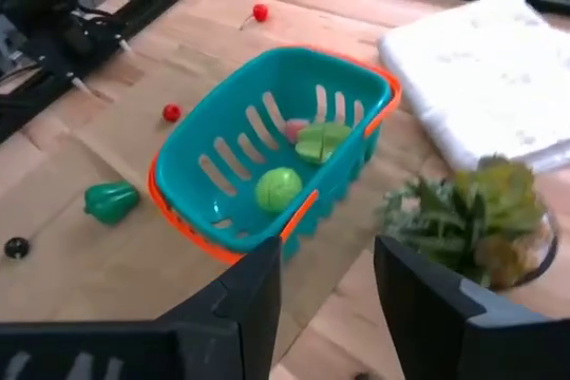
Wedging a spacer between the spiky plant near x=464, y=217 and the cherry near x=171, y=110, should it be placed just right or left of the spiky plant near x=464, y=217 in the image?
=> left
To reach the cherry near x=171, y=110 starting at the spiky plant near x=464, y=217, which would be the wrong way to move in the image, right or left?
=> right
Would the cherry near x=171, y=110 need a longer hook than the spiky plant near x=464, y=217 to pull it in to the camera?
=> yes
